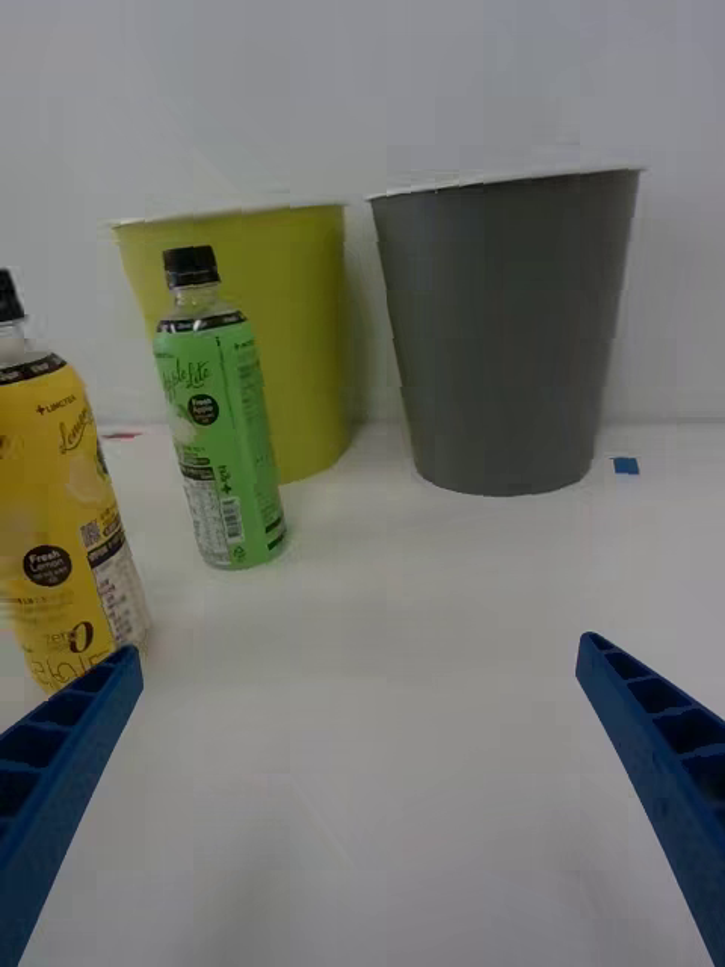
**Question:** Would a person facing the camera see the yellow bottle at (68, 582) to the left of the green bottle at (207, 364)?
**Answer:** no

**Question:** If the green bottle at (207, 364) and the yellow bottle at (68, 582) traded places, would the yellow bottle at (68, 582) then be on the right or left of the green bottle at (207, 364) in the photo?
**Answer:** right

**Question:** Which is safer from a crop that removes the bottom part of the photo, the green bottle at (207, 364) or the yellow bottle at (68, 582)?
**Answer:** the green bottle

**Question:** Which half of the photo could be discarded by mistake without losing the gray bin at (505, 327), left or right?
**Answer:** left

